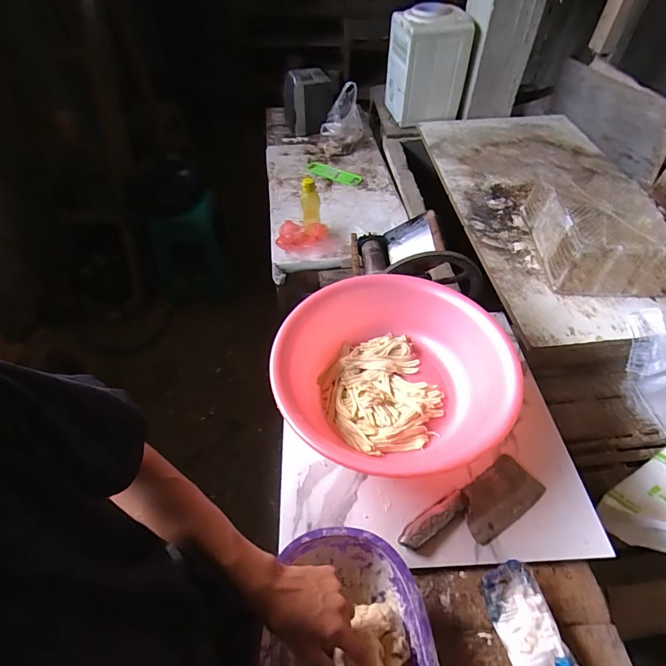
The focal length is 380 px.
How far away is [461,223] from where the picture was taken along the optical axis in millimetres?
1477

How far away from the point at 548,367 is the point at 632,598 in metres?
0.639

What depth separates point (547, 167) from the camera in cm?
171.9

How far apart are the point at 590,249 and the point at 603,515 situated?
2.393ft

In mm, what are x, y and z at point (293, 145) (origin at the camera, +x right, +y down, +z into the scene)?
(-202, -948, 1937)

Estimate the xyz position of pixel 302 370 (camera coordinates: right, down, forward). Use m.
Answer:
(-0.062, 0.076, 0.776)

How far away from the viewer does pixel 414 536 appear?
0.565 m

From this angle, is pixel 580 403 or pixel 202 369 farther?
pixel 202 369

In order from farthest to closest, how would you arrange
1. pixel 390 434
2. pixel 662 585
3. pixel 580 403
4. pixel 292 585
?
pixel 580 403 > pixel 662 585 > pixel 390 434 > pixel 292 585

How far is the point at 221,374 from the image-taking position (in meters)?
1.739

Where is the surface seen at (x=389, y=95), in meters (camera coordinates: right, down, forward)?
(0.316, -1.332, 2.149)

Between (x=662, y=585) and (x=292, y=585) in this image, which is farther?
(x=662, y=585)

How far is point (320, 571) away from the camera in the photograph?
45.7cm

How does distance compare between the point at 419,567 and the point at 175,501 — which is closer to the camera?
the point at 175,501

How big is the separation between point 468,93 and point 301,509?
2.051m

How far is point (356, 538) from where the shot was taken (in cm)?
52.7

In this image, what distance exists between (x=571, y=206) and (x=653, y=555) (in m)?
1.006

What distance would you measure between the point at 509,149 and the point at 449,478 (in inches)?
71.00

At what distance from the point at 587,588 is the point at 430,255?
2.038 feet

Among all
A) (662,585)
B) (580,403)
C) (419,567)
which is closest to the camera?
(419,567)

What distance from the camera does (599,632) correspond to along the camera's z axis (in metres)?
0.519

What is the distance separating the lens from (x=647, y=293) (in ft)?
3.914

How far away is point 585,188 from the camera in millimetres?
1402
